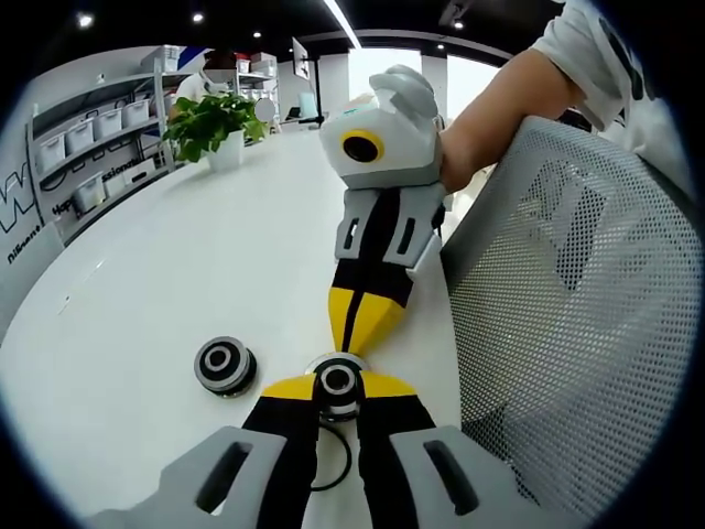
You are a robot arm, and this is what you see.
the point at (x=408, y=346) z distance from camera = 0.160 m
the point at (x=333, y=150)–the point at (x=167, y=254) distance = 0.293 m
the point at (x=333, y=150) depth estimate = 0.133 m
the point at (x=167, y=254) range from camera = 0.268 m
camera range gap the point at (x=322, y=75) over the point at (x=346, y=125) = 3.918 m
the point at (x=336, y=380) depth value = 0.124 m
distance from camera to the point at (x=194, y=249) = 0.272 m
